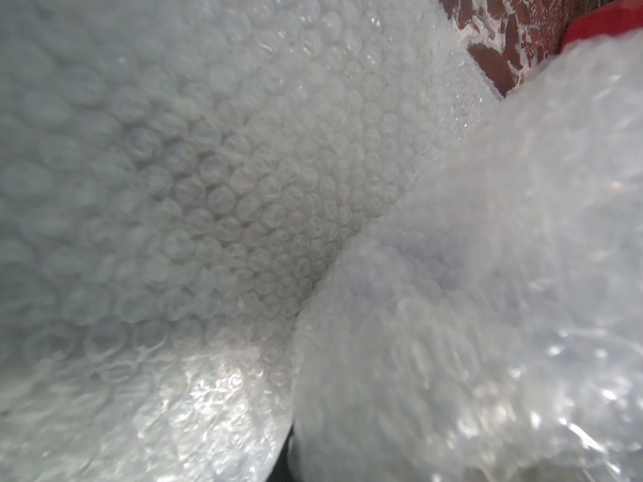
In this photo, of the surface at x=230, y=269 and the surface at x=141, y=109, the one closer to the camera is the surface at x=141, y=109.
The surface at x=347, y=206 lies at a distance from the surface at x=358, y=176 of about 1.6 cm.
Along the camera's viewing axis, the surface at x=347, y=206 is 13.5 cm out.
